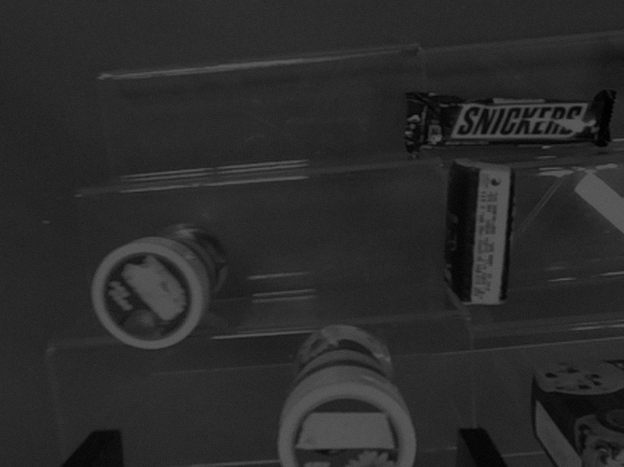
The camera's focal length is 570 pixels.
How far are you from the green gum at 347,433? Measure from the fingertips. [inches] 2.9 inches
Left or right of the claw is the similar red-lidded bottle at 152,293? Left
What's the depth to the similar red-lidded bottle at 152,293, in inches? 11.0 inches
